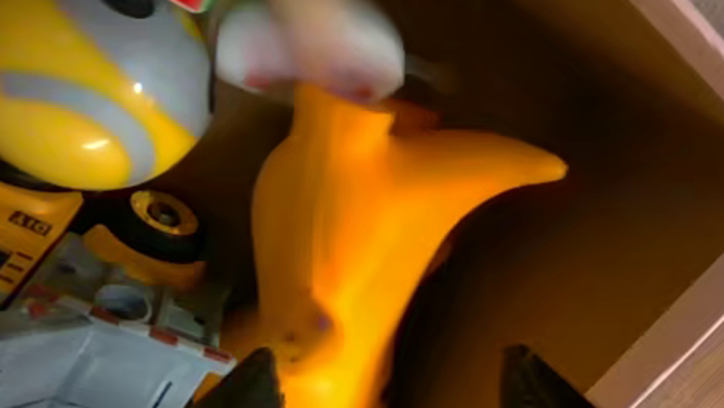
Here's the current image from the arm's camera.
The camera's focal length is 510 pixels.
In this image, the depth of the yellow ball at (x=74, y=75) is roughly 0.11 m.
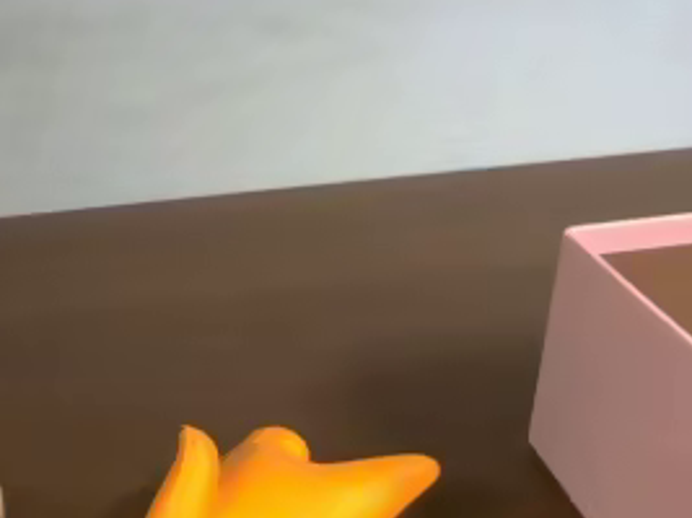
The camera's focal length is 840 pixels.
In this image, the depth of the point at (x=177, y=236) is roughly 0.56 m.
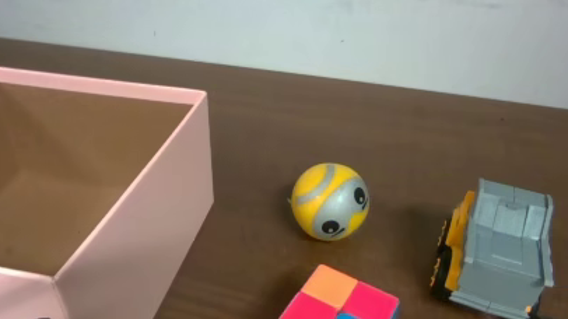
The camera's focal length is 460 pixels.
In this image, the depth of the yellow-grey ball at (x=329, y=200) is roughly 0.32 m.
